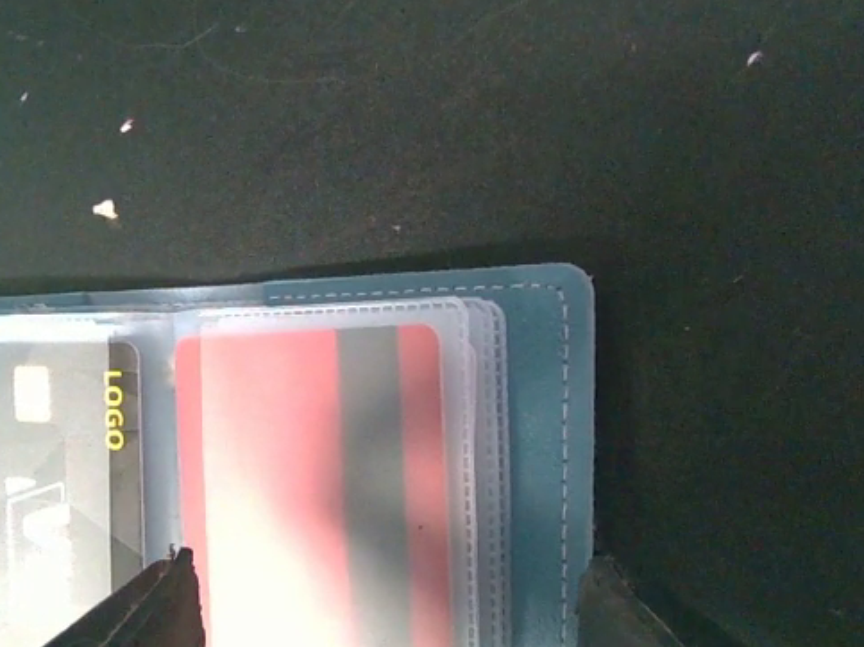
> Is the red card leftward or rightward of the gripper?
left
